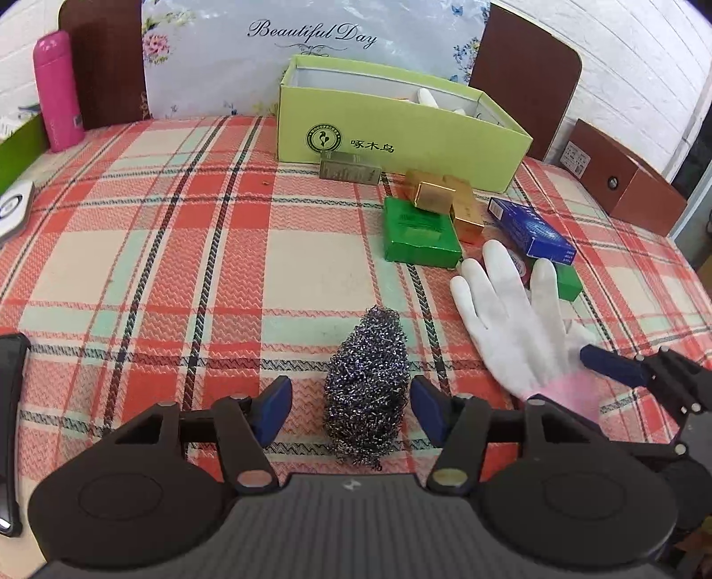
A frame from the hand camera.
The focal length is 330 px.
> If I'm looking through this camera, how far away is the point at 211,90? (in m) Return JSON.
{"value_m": 0.371}
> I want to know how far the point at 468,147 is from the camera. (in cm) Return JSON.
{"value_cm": 31.1}
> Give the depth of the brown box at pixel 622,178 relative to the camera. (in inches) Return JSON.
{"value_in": 14.9}
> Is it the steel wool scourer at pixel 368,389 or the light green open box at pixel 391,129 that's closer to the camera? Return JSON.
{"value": "steel wool scourer"}
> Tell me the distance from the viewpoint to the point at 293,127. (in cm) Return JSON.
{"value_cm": 28.9}
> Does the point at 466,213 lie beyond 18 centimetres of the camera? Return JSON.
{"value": true}
